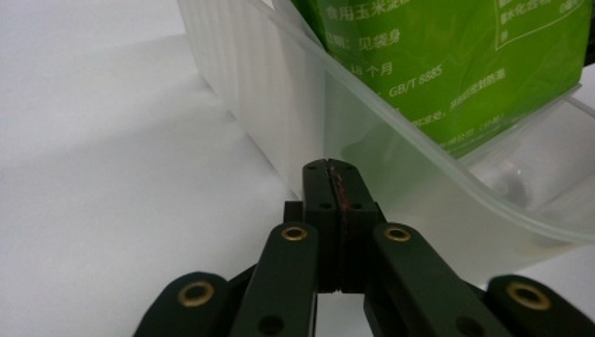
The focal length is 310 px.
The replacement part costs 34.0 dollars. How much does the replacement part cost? The replacement part costs 34.0 dollars.
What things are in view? A translucent plastic bin, a green package with white printed text, and a black gripper are in view.
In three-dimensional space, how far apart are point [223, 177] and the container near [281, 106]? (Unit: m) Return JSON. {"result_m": 0.068}
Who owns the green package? I can't tell from the photo who owns it.
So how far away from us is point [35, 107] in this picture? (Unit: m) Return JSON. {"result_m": 0.188}
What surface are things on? A plain white surface.
